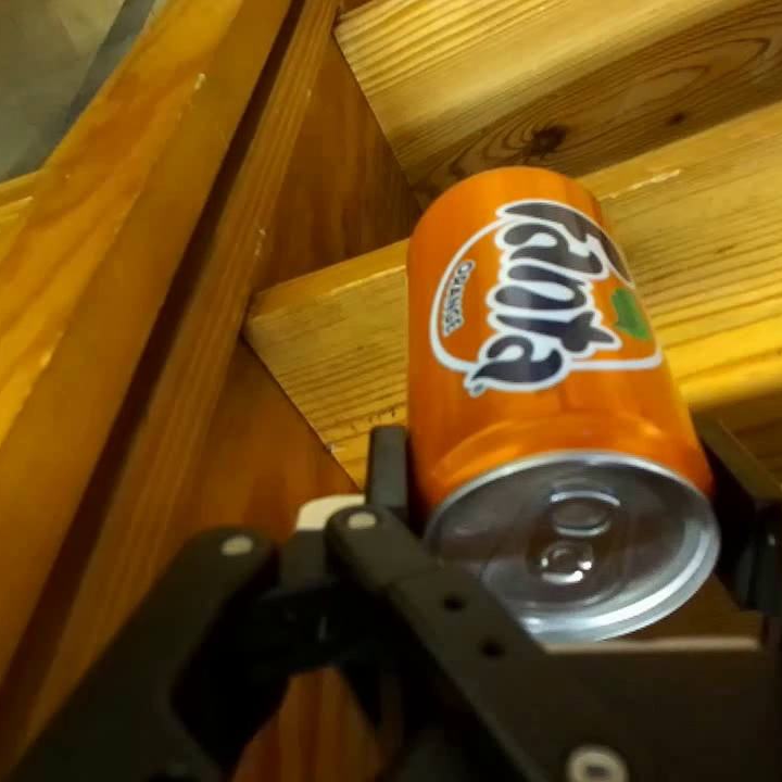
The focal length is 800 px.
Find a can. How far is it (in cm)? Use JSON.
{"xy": [558, 457], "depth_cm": 13.4}
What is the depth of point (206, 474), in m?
0.239
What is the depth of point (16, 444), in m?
0.165
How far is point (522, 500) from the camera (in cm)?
13.9
